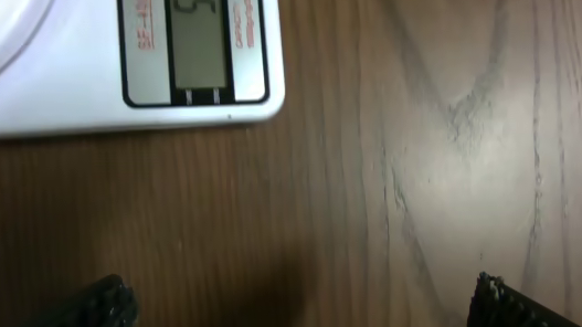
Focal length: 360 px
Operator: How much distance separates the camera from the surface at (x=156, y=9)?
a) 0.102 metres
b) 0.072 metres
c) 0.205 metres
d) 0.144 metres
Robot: d
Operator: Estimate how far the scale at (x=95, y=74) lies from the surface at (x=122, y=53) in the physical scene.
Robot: 0.013 metres
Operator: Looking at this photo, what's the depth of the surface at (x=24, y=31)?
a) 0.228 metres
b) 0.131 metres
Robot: b
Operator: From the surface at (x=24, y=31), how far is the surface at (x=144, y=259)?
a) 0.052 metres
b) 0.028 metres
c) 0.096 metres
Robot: c
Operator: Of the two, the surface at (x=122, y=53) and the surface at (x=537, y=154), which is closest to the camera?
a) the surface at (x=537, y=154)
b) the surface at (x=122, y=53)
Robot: b
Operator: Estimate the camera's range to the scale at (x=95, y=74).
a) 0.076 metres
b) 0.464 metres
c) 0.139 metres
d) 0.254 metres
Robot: c
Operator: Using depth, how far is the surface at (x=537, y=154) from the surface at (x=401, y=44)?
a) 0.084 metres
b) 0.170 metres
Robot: a
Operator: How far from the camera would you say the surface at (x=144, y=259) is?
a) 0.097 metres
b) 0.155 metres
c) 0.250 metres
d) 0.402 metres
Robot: b
